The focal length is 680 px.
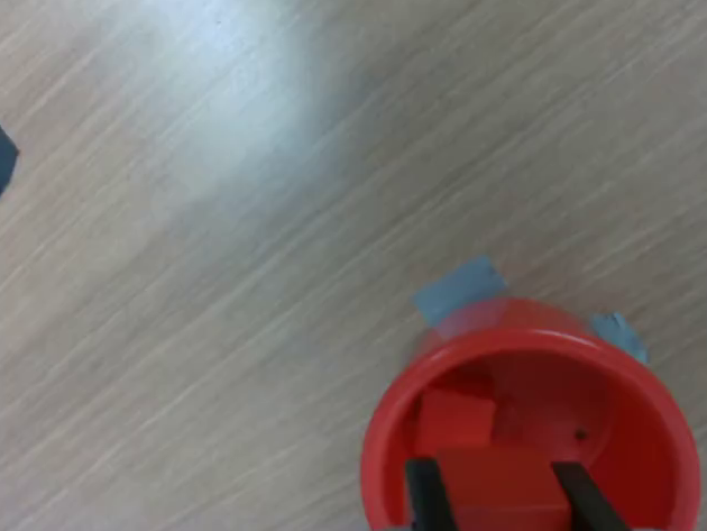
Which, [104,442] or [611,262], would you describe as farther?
[104,442]

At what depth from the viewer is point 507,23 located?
24.5cm

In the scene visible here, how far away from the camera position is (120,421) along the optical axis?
29.8 centimetres

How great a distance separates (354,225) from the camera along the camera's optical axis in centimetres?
26.7

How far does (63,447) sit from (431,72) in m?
0.223

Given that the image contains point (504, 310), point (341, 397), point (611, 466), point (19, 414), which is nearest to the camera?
point (504, 310)

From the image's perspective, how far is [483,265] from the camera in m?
0.263

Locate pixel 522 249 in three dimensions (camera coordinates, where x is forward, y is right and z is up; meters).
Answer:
(0.259, 0.064, 0.006)

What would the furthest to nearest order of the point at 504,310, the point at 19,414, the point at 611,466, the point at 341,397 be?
1. the point at 19,414
2. the point at 341,397
3. the point at 611,466
4. the point at 504,310

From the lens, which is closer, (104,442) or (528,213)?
(528,213)

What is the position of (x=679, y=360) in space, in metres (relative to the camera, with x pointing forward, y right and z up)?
(0.259, 0.122, -0.036)

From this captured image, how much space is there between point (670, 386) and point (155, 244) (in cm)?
20.8

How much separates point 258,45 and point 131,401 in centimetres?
15.7

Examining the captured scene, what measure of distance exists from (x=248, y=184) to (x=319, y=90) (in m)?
0.046

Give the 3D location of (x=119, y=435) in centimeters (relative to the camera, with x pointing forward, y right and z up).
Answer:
(29.9, -10.1, -7.3)

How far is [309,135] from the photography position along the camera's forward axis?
26.3 cm

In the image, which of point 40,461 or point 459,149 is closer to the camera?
point 459,149

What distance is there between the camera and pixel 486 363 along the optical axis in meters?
0.263

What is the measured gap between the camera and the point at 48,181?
281mm

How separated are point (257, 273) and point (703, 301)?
0.553 feet

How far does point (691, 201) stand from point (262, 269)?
0.162 meters

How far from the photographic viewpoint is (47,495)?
31.0 centimetres

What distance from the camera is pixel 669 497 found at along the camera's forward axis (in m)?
0.201
